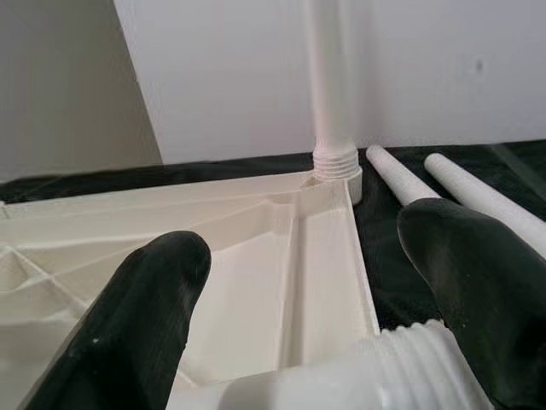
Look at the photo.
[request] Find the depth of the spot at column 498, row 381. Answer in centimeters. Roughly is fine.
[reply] About 7cm
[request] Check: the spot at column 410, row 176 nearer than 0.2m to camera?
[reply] No
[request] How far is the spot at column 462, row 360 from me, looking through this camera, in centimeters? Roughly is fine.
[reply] About 7cm
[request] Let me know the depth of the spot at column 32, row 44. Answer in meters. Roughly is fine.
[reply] About 0.85m
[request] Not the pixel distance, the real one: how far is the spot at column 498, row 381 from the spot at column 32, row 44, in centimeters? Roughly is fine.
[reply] About 109cm
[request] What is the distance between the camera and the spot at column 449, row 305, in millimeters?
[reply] About 81mm
